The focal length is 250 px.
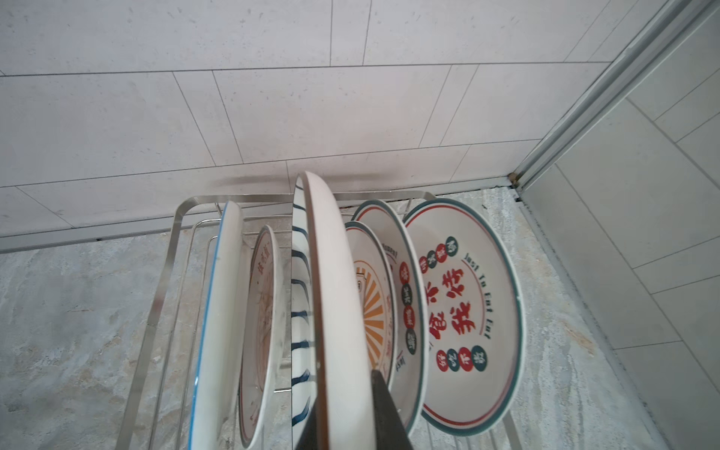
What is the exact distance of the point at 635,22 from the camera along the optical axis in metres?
0.31

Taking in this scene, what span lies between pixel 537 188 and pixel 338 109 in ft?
1.42

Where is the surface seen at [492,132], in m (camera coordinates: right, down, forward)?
(0.242, -0.169, 0.415)

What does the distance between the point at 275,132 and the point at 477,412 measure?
1.158ft

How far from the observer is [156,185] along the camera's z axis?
36.3cm

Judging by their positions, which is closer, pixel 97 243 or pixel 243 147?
pixel 243 147

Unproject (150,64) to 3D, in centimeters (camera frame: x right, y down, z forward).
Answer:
(-18.7, -16.0, 24.2)

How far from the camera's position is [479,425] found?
18.9cm

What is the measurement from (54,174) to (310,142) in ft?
1.04

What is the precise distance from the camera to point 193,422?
13.0cm

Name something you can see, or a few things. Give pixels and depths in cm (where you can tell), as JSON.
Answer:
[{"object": "outer red-character plate", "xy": [467, 311], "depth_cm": 22.5}, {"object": "blue-striped plate", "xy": [331, 296]}, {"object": "inner red-character plate", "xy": [407, 300], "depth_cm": 17.5}, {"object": "marbled desk", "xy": [78, 311], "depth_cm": 32.4}, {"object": "sunburst plate", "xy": [372, 308], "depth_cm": 22.6}, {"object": "blue-rimmed plate", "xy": [218, 311], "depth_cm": 14.1}]

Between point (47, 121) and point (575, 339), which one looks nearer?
point (47, 121)

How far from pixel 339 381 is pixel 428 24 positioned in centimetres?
32.9

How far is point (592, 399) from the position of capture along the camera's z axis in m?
0.34

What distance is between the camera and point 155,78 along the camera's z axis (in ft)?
0.83

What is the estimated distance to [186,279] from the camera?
1.167 feet

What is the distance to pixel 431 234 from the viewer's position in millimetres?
263

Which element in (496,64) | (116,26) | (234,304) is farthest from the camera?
(496,64)
